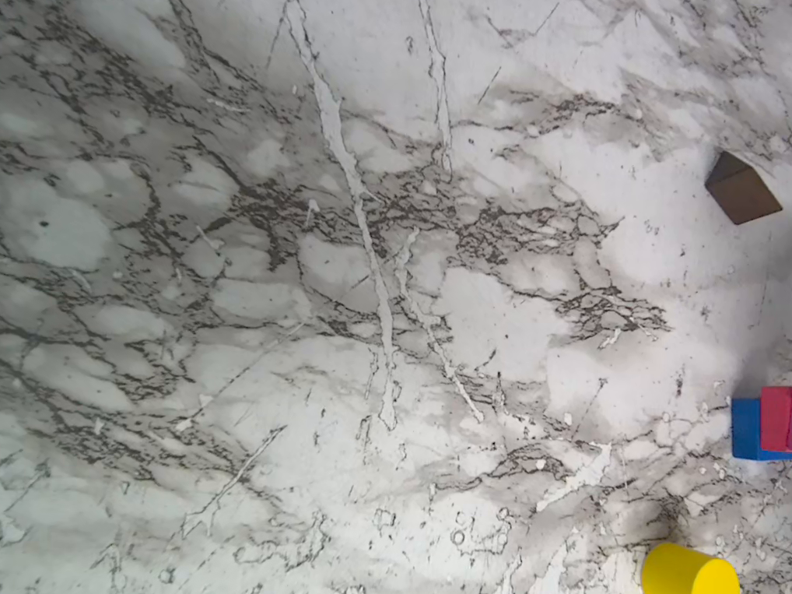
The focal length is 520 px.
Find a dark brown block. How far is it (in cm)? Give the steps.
Pixel: (734, 184)
Edges: (717, 160), (759, 217)
Span in the image = √((759 − 717)² + (217 − 160)²) = 71 px
Real span ≈ 3.6 cm
Depth = focal length × real span ÷ span in the image = 520 × 3.6 ÷ 71 = 26.4 cm
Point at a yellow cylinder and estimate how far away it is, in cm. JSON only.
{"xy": [692, 586], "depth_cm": 22.5}
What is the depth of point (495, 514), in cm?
22.2
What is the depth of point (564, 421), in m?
0.238
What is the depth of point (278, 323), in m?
0.191
